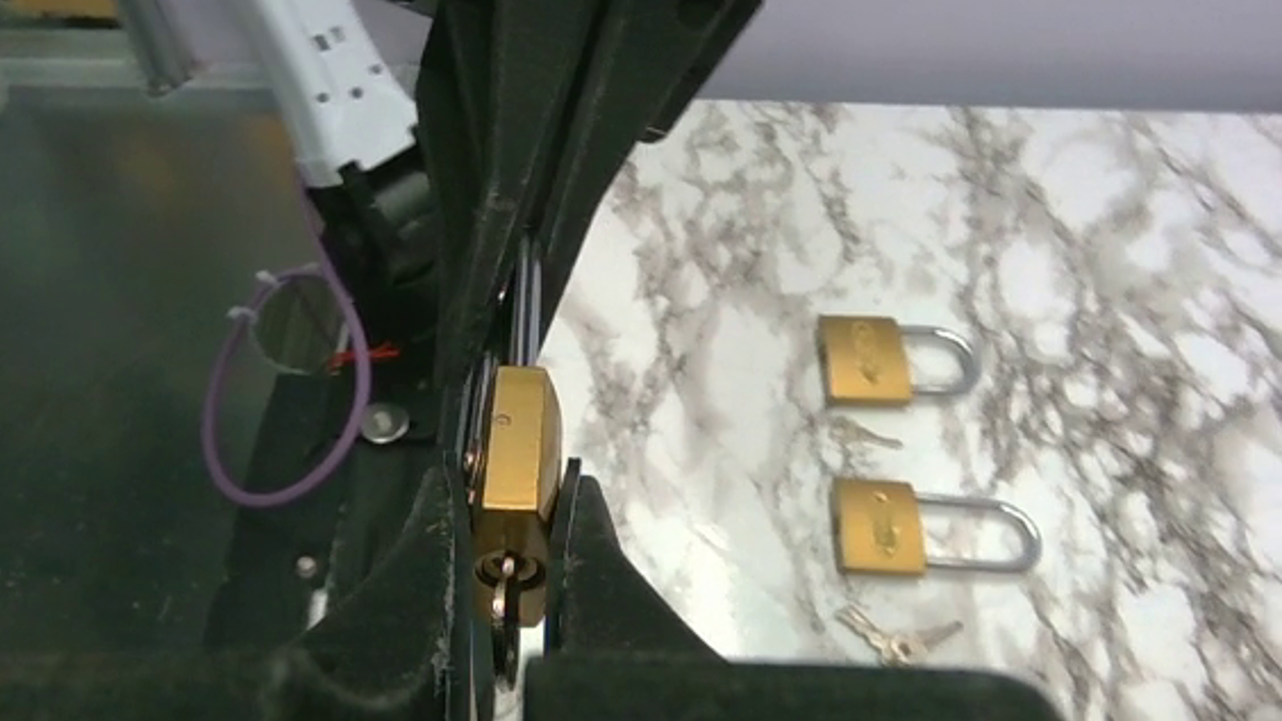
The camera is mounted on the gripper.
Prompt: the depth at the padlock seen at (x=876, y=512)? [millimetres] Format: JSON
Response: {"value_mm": 506}

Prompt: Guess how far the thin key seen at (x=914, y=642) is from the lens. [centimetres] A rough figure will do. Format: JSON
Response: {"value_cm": 48}

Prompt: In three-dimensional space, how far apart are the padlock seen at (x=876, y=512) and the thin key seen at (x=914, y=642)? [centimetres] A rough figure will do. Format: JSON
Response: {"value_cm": 7}

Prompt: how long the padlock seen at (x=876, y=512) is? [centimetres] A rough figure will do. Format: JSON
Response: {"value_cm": 12}

